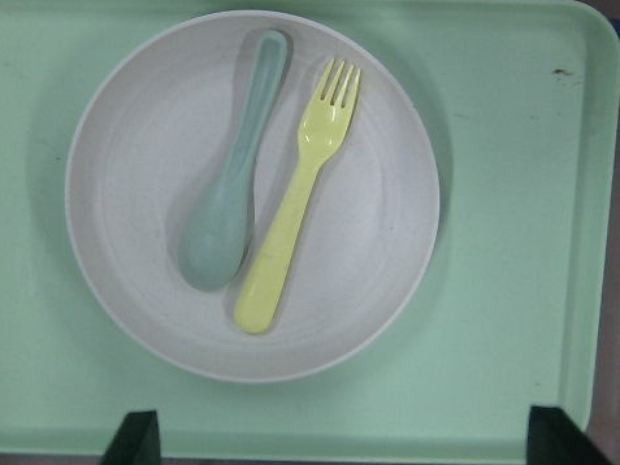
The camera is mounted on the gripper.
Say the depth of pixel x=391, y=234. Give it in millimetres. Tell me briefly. From where the picture was taken, pixel x=391, y=234 is about 346 millimetres away.
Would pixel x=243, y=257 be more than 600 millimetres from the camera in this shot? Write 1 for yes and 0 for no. 0
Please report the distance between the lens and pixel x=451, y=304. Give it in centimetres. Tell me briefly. Along the camera's viewing axis, pixel x=451, y=304 is 35.7 centimetres out.
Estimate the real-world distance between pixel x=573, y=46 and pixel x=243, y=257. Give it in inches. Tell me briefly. The segment joining pixel x=573, y=46 and pixel x=243, y=257 has a length of 8.6 inches.
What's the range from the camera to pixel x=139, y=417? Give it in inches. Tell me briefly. Pixel x=139, y=417 sits 5.5 inches from the camera.
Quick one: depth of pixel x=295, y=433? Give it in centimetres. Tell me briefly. The z-distance from the camera to pixel x=295, y=433 is 36.7 centimetres.
